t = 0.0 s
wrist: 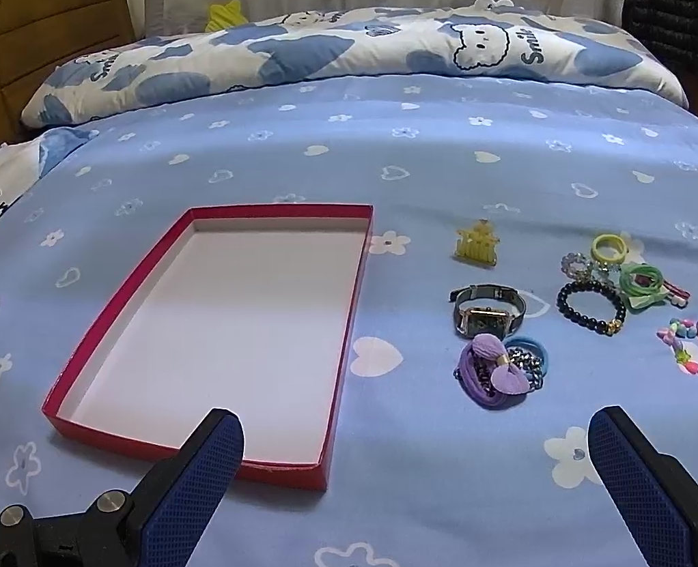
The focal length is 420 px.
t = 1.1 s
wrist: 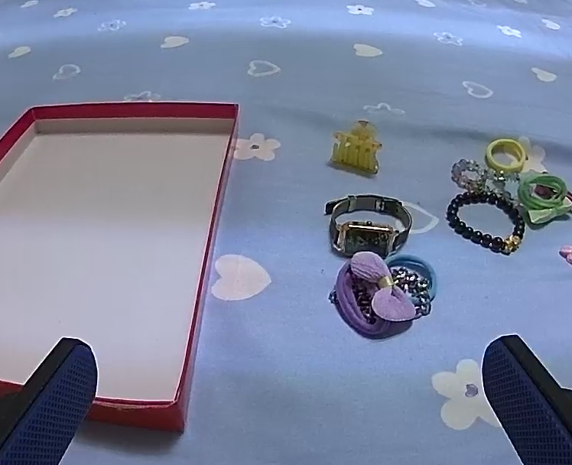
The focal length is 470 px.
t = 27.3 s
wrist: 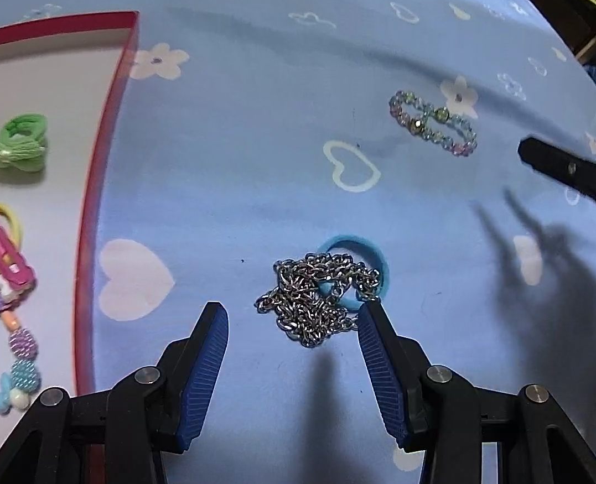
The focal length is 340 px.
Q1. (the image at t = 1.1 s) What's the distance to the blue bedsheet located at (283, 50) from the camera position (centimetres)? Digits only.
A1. 55

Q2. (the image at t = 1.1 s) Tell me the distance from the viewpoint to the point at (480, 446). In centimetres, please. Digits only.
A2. 21

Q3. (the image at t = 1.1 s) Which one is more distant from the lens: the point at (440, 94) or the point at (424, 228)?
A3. point at (440, 94)

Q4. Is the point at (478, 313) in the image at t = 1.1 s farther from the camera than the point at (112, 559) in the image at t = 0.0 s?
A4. Yep.

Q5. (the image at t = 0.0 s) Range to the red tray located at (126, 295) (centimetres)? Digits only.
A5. 35

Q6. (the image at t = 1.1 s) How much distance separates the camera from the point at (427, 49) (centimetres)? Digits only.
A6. 58

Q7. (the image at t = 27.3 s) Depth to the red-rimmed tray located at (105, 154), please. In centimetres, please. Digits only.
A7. 16

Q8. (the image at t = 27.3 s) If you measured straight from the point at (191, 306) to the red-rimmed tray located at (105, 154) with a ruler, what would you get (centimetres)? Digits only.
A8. 10

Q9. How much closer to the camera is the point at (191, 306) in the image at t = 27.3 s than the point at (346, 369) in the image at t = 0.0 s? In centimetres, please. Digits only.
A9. 15

